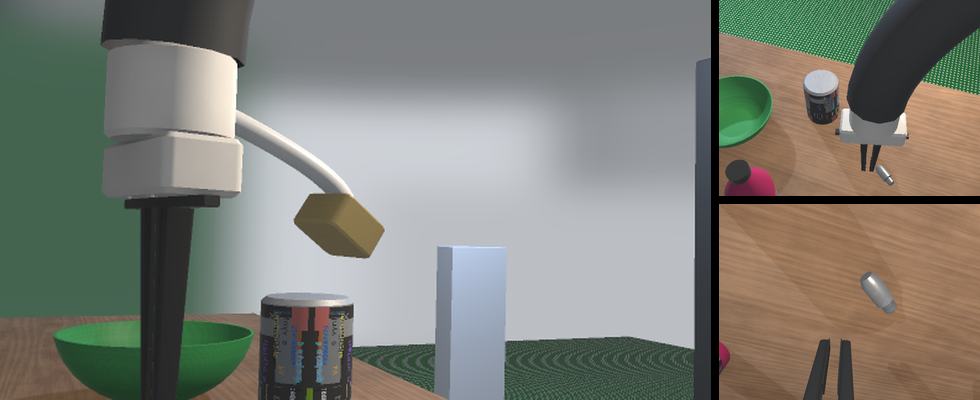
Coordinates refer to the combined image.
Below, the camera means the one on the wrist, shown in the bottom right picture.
range to the plug @ 878,292 - 6 inches
range to pixel 811,292 - 7 inches
range to pixel 768,336 - 9 inches
